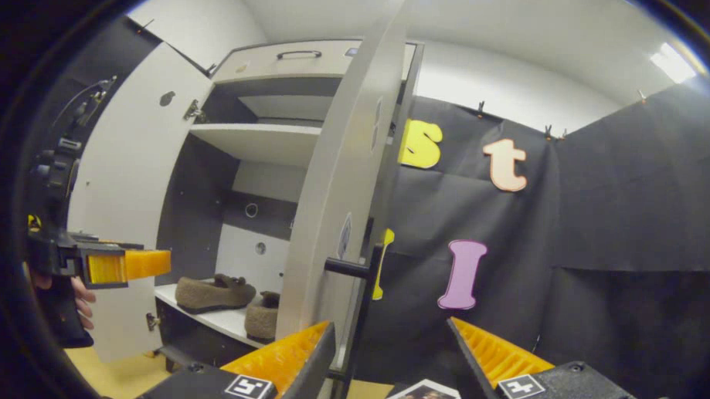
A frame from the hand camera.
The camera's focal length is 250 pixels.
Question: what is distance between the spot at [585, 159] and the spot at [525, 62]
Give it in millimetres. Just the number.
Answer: 1472

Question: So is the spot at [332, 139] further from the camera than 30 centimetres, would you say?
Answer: No

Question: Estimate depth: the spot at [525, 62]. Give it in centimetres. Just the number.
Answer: 139.1

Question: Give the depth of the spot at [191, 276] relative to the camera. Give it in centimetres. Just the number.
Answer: 57.5

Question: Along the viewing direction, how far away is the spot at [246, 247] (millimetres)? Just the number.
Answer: 684

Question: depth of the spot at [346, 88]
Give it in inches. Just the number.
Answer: 6.2

